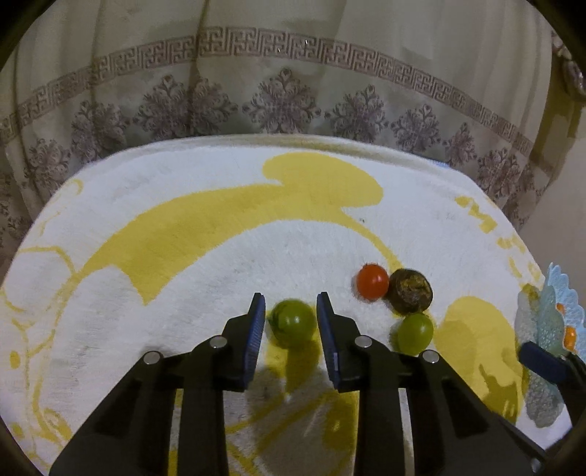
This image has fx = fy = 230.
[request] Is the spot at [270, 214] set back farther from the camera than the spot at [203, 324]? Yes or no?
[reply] Yes.
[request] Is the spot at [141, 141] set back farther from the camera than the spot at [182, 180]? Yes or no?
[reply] Yes.
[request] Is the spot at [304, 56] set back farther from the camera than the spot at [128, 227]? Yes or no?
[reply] Yes.
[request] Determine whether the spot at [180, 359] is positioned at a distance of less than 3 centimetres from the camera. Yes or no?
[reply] No.
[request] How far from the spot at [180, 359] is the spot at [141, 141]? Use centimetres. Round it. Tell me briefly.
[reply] Looks like 43 centimetres.
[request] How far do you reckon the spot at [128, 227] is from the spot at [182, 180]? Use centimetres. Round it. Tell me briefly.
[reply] 8 centimetres or so.
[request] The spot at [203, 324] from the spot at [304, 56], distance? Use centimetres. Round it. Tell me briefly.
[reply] About 40 centimetres apart.
